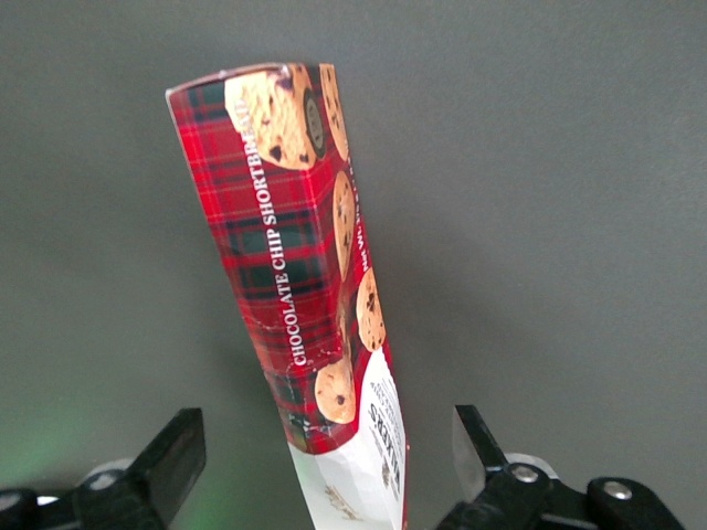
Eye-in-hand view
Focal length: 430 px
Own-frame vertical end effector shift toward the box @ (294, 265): up
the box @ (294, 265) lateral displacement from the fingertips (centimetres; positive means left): 0.9
